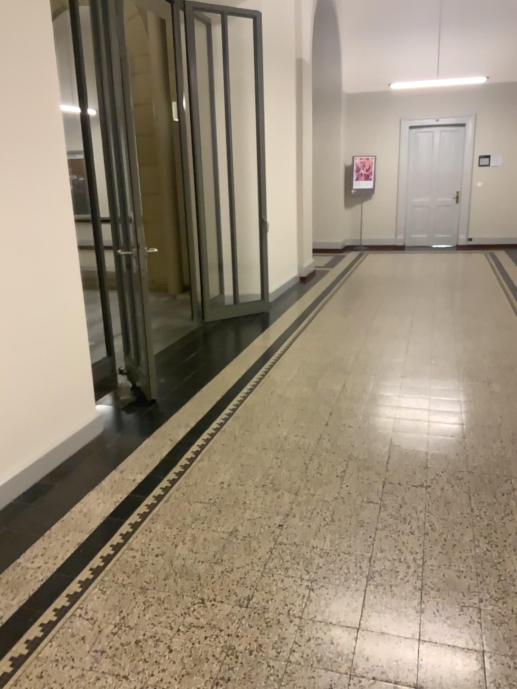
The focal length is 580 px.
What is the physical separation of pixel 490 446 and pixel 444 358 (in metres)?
1.60

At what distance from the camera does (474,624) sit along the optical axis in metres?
1.97

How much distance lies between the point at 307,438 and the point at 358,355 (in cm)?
164

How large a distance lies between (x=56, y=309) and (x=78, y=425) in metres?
0.70

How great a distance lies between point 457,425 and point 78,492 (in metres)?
2.22

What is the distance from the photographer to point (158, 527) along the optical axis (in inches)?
101

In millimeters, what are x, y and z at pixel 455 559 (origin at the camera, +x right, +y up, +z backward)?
(785, -885, -2287)

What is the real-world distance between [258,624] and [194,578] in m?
0.35

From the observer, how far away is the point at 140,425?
3.66 m

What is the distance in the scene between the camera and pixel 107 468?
10.2 feet

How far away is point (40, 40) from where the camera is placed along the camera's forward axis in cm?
291

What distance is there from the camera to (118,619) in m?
2.04

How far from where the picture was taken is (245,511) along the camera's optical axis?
8.76ft

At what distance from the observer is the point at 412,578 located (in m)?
2.19

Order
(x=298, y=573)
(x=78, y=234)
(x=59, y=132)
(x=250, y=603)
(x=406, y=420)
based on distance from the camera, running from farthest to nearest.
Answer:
1. (x=78, y=234)
2. (x=406, y=420)
3. (x=59, y=132)
4. (x=298, y=573)
5. (x=250, y=603)

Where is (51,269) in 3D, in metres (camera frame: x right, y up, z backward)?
(-1.08, 0.36, -3.02)

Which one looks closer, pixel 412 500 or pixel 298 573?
pixel 298 573

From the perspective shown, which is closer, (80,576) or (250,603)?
(250,603)

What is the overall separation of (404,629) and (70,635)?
1.14 meters

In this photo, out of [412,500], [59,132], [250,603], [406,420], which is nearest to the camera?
[250,603]

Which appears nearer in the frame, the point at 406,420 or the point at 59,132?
the point at 59,132

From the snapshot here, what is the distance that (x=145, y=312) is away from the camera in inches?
152

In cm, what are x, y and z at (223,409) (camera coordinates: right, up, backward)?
(-23, -49, -387)
